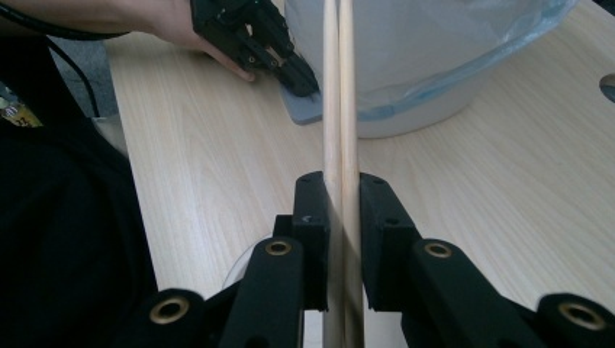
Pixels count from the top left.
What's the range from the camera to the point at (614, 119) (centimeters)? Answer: The depth is 32.6 cm.
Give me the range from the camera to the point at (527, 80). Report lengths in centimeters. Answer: Approximately 35.4 cm.
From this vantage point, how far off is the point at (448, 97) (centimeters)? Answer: Looks like 28.6 cm.
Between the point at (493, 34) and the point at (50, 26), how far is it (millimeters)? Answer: That's roughly 412 mm.
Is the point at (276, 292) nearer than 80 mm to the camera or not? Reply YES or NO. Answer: YES
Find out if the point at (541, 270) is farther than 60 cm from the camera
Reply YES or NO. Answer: NO
